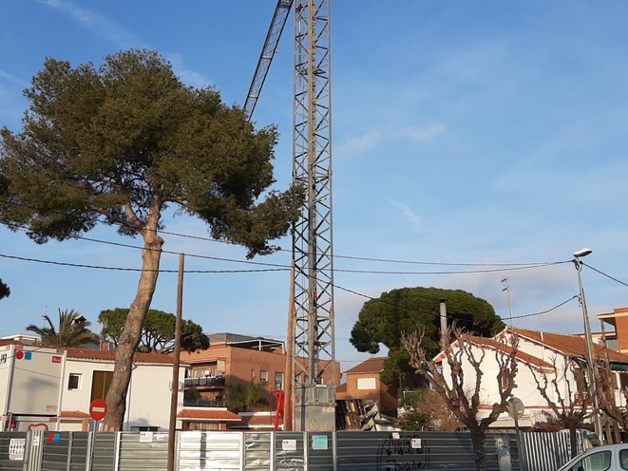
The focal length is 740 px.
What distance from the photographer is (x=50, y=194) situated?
2471 centimetres

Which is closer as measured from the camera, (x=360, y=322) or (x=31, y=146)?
(x=31, y=146)

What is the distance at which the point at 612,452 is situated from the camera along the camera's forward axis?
1715cm

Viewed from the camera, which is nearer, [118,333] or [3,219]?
[3,219]

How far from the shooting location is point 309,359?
28.8 metres

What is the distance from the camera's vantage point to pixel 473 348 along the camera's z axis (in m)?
46.2

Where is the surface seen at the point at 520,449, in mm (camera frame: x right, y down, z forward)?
(7428, 7728, 27486)

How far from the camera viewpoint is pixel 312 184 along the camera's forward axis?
102 feet

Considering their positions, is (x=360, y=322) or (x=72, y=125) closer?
(x=72, y=125)

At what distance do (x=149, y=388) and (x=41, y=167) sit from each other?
19312 mm

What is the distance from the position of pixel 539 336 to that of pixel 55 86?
39295 mm

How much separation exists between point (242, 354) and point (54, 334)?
1651cm

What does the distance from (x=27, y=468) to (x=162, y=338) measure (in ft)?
137

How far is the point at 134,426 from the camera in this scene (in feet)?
134

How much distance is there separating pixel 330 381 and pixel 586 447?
10.2 meters

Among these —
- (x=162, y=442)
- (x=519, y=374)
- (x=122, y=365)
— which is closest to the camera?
(x=162, y=442)

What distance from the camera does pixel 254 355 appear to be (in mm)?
67930

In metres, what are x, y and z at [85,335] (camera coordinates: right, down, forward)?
(-19.02, 8.32, 60.64)

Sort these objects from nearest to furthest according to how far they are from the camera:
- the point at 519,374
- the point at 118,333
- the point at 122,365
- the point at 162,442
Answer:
the point at 162,442 → the point at 122,365 → the point at 519,374 → the point at 118,333

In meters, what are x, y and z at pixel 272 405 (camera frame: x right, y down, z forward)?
(-3.53, 14.11, 62.01)

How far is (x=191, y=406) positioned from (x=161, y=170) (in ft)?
97.5

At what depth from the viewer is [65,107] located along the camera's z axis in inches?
996

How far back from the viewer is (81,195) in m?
24.8
